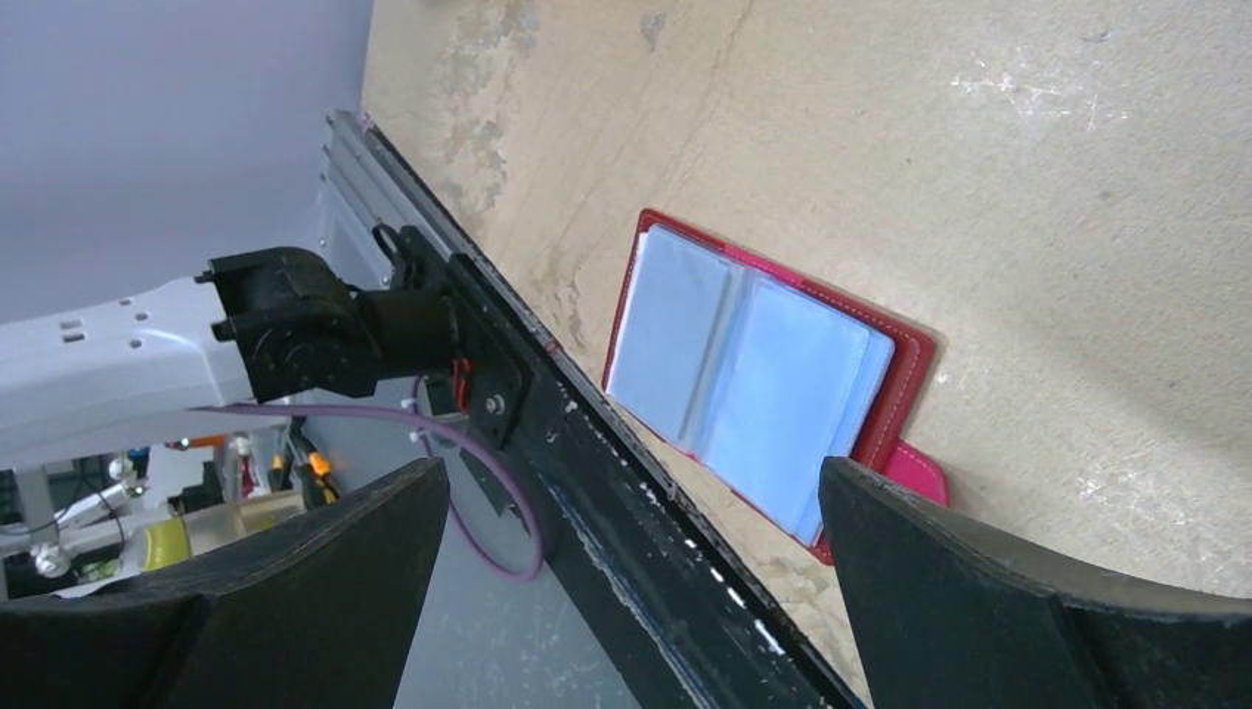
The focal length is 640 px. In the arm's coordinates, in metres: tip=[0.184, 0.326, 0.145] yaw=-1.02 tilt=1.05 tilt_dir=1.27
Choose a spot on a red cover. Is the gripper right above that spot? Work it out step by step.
Red cover: at (914, 343)
Going straight down, the gripper lands at: (894, 411)
Offset right in the picture ≈ 0.007 m
Offset up in the picture ≈ 0.025 m
Picture right, in the arm's axes = (cos(yaw), sin(yaw)) = (cos(-1.02), sin(-1.02)) = (0.523, -0.852)
Picture up, in the arm's axes = (-sin(yaw), cos(yaw)) = (0.852, 0.523)
Move = offset right × picture right + offset up × picture up = 0.007 × (0.523, -0.852) + 0.025 × (0.852, 0.523) = (0.025, 0.007) m
Goal = tip + move = (0.184, 0.326) + (0.025, 0.007) = (0.209, 0.333) m
Length of the move = √(0.025² + 0.007²) = 0.026 m
Lined up (within 0.02 m)? 0.026 ≥ 0.02, so no
